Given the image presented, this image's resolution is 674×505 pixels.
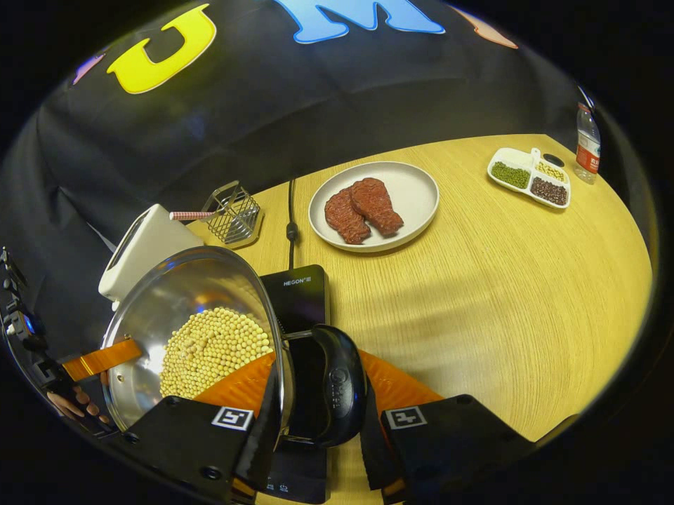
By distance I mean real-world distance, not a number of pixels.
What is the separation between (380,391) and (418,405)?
0.075 feet

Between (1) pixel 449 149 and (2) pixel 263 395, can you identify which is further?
(1) pixel 449 149

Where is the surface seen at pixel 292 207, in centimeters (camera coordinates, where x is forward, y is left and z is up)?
(43.0, 8.7, 10.0)

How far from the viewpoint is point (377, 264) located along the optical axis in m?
0.293

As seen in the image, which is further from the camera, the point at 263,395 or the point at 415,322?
the point at 415,322

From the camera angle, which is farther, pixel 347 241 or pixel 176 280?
pixel 347 241

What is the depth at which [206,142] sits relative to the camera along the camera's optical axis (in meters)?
0.414

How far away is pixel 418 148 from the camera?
0.438 metres

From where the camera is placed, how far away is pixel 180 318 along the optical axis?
8.00 inches

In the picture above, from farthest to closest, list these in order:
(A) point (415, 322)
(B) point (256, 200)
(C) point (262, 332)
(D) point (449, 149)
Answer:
(B) point (256, 200), (D) point (449, 149), (A) point (415, 322), (C) point (262, 332)

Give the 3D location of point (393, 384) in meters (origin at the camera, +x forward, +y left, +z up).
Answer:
(0.090, -0.029, -0.072)

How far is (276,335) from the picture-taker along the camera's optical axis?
11.0cm

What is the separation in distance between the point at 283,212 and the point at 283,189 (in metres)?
0.104

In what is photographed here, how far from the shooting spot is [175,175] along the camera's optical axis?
463 millimetres

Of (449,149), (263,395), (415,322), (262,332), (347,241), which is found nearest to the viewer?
(263,395)

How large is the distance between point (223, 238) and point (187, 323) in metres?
0.244

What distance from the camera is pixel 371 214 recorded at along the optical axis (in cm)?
31.7

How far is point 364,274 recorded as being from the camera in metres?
0.290

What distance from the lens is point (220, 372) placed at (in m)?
0.155

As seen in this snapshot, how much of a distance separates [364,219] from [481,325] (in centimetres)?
22.8

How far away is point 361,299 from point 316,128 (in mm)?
417

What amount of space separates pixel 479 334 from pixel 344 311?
6.38 inches

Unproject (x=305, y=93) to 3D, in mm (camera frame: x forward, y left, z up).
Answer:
(359, 55, 379)
